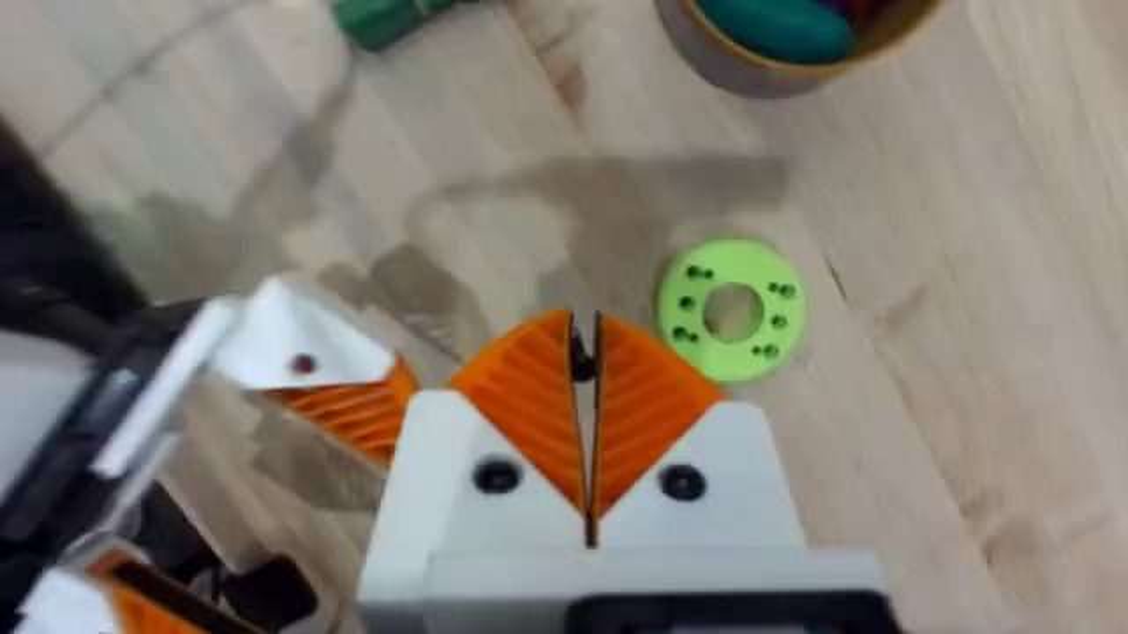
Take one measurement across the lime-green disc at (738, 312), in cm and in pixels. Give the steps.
Actual size ≈ 9.1 cm
Edges: (676, 260), (787, 353)
Apparent size = √((787 − 676)² + (353 − 260)²) = 145 px
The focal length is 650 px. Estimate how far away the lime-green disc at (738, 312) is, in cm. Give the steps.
Depth = focal length × actual size ÷ apparent size = 650 × 9.1 ÷ 145 = 40.8 cm
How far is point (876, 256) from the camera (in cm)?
40.6
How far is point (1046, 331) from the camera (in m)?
0.418
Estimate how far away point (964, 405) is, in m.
0.428
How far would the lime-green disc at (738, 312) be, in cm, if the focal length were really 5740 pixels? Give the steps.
Depth = focal length × actual size ÷ apparent size = 5740 × 9.1 ÷ 145 = 360.2 cm
